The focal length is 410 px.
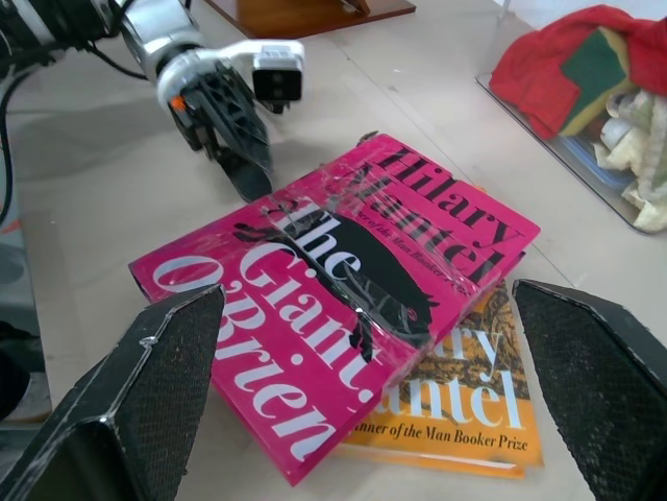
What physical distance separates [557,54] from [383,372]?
0.42 meters

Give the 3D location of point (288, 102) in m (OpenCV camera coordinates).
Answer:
(-0.037, -0.131, 0.362)

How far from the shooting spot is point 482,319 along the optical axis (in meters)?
0.29

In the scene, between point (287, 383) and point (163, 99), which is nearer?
point (287, 383)

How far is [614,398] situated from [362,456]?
0.694 feet

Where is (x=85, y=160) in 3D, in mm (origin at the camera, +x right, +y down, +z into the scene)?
(-224, -83, 371)

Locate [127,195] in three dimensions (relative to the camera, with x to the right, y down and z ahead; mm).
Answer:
(-176, -47, 353)

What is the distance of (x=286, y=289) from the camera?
0.832 feet

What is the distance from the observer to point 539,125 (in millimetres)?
481

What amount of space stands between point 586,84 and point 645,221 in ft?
0.51

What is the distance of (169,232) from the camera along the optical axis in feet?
1.10

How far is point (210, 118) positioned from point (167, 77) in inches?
1.92

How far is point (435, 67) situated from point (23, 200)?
0.51 meters

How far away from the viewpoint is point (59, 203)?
339 millimetres

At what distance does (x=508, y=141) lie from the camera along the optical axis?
0.48 metres

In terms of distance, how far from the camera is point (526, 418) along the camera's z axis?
25.3 cm

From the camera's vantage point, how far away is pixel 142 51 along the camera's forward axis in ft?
1.07

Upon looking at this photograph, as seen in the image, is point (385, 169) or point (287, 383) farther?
point (385, 169)

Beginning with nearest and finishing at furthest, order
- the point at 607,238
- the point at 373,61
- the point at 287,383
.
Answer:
the point at 287,383, the point at 607,238, the point at 373,61

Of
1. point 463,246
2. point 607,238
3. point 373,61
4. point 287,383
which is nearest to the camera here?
point 287,383

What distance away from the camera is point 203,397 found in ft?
0.29

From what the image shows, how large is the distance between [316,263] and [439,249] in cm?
8.7
